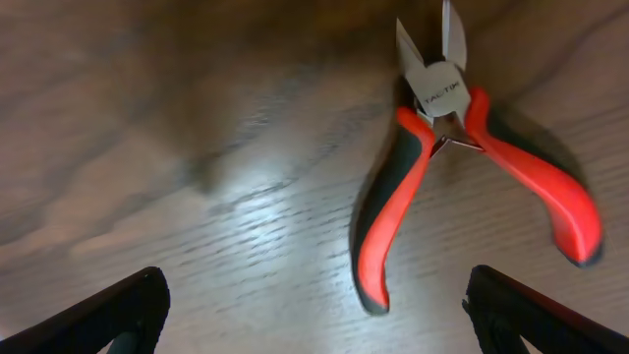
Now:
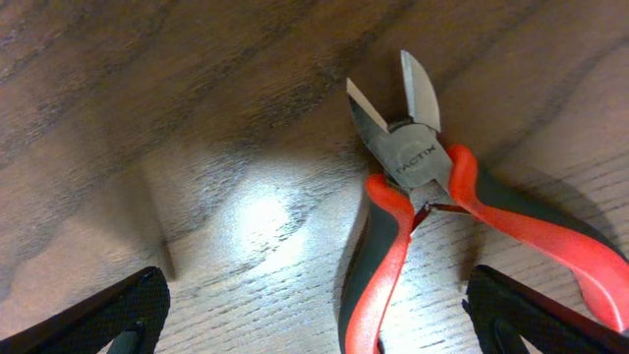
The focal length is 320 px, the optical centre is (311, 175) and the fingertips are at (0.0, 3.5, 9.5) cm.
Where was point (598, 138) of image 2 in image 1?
[582, 99]
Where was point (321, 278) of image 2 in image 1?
[342, 203]
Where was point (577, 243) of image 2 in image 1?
[559, 179]
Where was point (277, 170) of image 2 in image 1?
[323, 97]
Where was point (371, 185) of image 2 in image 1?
[402, 114]
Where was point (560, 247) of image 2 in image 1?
[546, 183]
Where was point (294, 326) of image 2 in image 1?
[311, 247]
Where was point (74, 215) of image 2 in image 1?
[137, 124]
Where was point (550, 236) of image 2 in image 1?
[541, 172]
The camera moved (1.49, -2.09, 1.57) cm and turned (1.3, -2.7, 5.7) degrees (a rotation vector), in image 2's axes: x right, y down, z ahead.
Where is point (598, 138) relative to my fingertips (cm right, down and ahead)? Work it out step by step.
In image 1: (582, 99)
Lens distortion: small
Without the rotation = (582, 99) rotated by (-1.3, 2.7, -5.7) degrees = (598, 75)
Disparity in y = 75 - 138 = -63 px
Pixels from centre = 75 - 175 = -100 px
Depth = (focal length * move down - pixels from centre * move ahead) / disparity = (320 * (-2.09) - (-100) * 1.57) / (-63) = (-668.8 - (-157)) / (-63) = -511.8 / (-63) = 8.1 cm
Right of the camera = (x - centre x) * depth / focal length = (598 - 311) * 8.1 / 320 = 7.3 cm
Down from the camera = (y - centre y) * depth / focal length = (138 - 175) * 8.1 / 320 = -0.9 cm
Offset = (right, down, depth) - fingertips = (7.3, -0.9, 8.1) - (0.0, 3.5, 9.5) = (7.3, -4.4, -1.4) cm
Between the fingers? no
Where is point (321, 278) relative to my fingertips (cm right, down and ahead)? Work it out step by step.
In image 1: (342, 203)
Lens distortion: small
Without the rotation = (342, 203) rotated by (-1.3, 2.7, -5.7) degrees = (360, 207)
Disparity in y = 207 - 278 = -71 px
Pixels from centre = 207 - 175 = 32 px
Depth = (focal length * move down - pixels from centre * move ahead) / disparity = (320 * (-2.09) - 32 * 1.57) / (-71) = (-668.8 - 50.24) / (-71) = -719.04 / (-71) = 10.1 cm
Right of the camera = (x - centre x) * depth / focal length = (321 - 311) * 10.1 / 320 = 0.3 cm
Down from the camera = (y - centre y) * depth / focal length = (278 - 175) * 10.1 / 320 = 3.3 cm
Offset = (right, down, depth) - fingertips = (0.3, 3.3, 10.1) - (0.0, 3.5, 9.5) = (0.3, -0.2, 0.6) cm
Between the fingers? maybe
